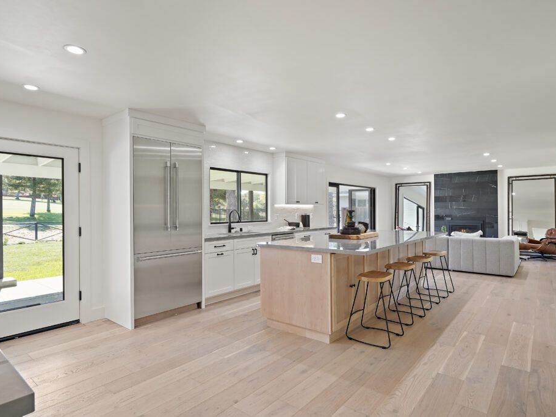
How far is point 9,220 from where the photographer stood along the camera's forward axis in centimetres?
355

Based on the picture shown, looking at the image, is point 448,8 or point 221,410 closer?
point 448,8

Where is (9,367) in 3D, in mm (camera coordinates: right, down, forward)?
(-647, 384, 822)

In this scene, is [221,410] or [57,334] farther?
[57,334]

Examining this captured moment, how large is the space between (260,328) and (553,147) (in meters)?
6.14

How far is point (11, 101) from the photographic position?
11.6 ft

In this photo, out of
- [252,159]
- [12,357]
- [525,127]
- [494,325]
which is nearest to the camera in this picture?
[12,357]

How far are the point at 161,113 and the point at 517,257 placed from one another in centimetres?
721

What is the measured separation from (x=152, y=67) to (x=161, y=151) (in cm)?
154

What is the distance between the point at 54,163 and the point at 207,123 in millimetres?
1810

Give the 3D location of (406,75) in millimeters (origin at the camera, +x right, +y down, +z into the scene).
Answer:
(1114, -1149, 2859)

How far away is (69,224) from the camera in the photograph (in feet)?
13.0

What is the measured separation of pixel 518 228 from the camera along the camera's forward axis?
30.4ft

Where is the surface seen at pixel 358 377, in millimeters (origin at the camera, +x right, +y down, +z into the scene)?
(643, 1345, 2645)

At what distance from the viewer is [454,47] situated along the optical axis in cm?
236

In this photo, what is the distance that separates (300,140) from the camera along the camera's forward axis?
5.47 metres

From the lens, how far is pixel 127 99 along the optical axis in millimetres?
3503

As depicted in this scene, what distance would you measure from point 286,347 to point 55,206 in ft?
9.94

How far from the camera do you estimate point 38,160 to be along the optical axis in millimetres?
3760

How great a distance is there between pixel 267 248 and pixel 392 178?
8870mm

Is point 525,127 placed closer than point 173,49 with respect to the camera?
No

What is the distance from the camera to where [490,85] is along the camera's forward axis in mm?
3062

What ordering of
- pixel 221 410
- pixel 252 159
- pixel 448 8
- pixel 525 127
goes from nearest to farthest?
pixel 448 8
pixel 221 410
pixel 525 127
pixel 252 159
